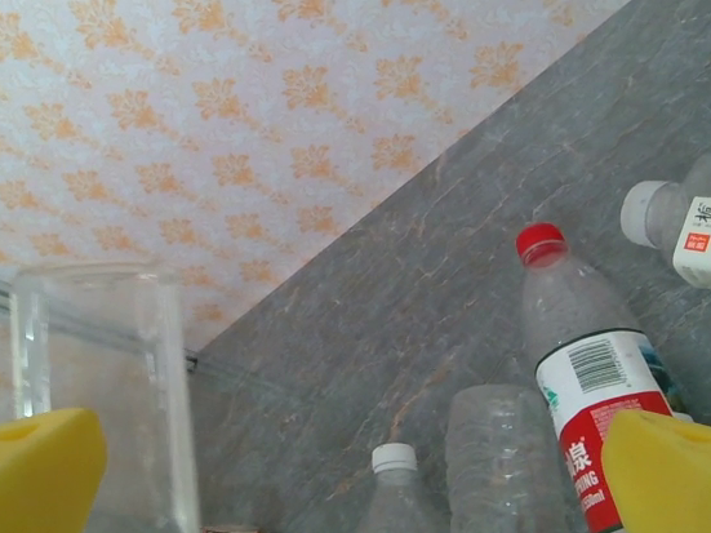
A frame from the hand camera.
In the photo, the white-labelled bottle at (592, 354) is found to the right of the gripper.
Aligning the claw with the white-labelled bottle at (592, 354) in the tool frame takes 5.0 in right and 3.8 in down.
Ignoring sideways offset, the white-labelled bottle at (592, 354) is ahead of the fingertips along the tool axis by 5.7 in.
